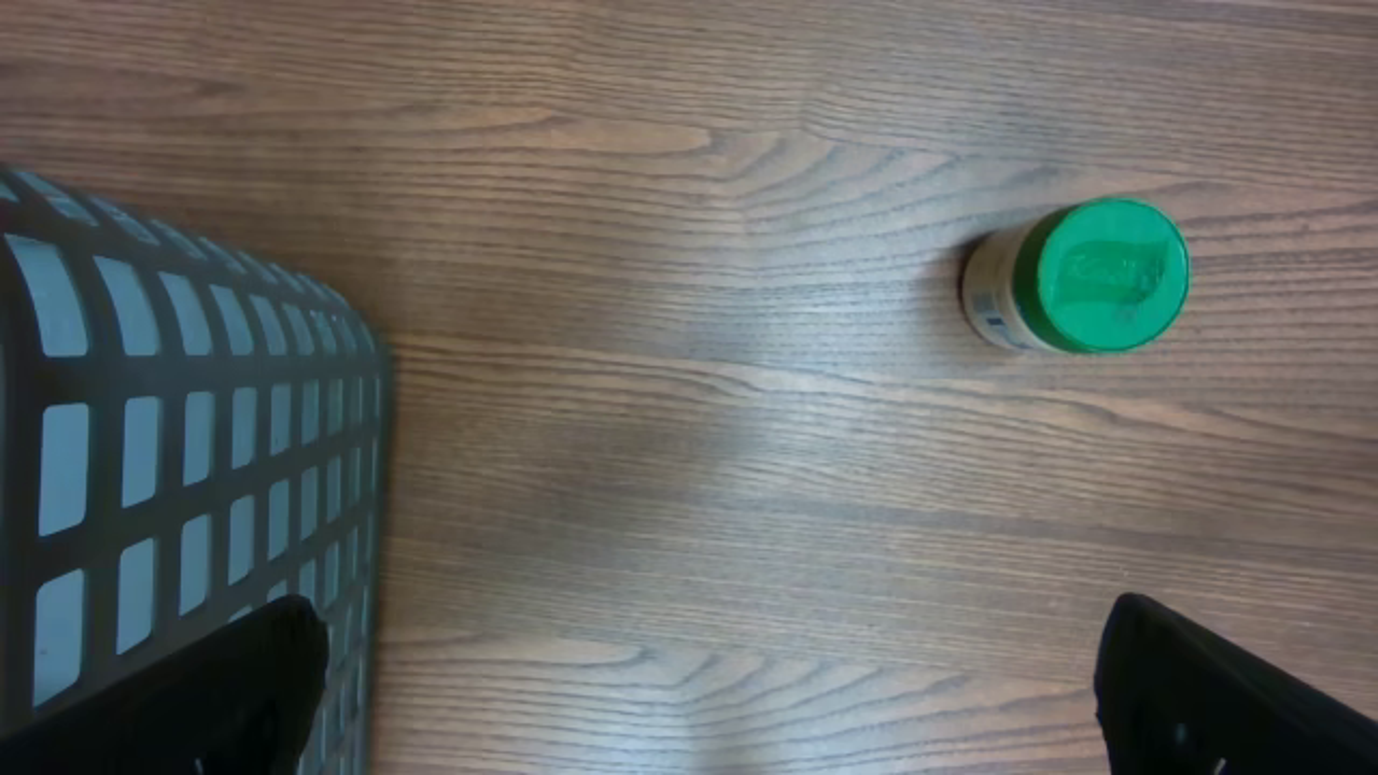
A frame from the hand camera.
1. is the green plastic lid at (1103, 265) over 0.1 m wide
no
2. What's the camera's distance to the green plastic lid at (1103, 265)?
approx. 0.29 m
